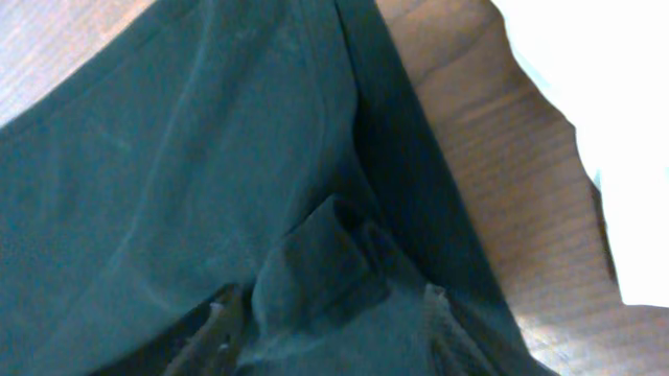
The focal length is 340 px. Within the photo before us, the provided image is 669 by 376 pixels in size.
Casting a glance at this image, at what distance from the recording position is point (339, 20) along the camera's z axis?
0.451ft

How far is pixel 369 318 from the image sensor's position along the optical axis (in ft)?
0.41

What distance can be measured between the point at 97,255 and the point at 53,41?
14.1cm

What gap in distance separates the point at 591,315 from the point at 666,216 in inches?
1.42

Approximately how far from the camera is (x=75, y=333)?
199mm

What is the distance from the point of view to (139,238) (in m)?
0.18

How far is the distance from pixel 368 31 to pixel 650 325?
0.13m

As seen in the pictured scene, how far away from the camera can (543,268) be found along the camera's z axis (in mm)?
110

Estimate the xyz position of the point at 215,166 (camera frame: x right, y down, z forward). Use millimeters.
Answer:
(-54, -9, 157)

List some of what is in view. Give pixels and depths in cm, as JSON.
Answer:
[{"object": "white cloth", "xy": [585, 94], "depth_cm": 9.8}]

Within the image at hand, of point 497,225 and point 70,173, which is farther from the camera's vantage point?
point 70,173

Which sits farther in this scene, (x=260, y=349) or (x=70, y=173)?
(x=70, y=173)

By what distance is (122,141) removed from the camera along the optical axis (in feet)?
0.61

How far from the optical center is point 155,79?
0.18m

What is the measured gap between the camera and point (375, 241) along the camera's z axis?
0.13 m

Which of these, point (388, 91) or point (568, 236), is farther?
point (388, 91)

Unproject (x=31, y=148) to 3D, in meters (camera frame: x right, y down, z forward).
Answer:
(-0.195, -0.025, 0.219)

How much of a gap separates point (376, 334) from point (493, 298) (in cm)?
4.3
